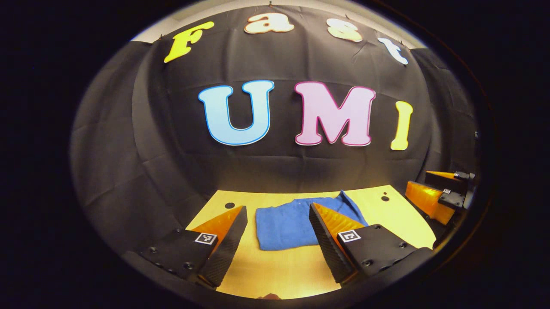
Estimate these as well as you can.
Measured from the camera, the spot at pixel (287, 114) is 52.1 cm away.
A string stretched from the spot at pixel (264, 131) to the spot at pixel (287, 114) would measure 12.2 cm.
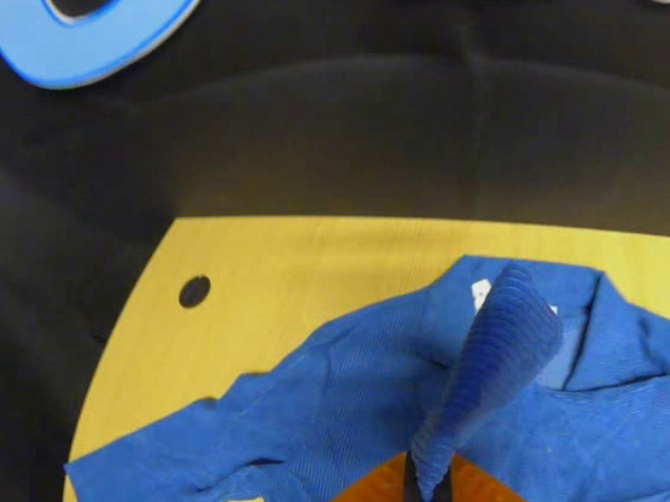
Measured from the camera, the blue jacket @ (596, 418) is 24.3 cm away.
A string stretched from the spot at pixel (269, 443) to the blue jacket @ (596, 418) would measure 31.1 cm.
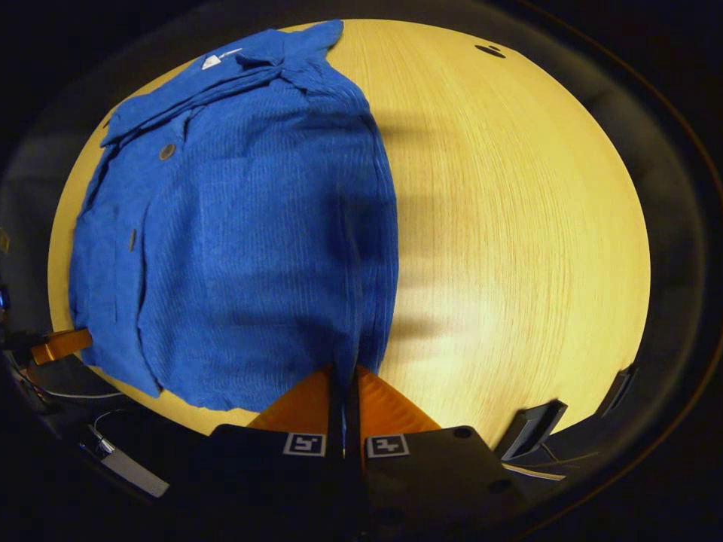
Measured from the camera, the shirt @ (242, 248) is 13.5 cm away.
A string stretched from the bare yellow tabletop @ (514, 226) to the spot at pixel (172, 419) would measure 39.5 cm.
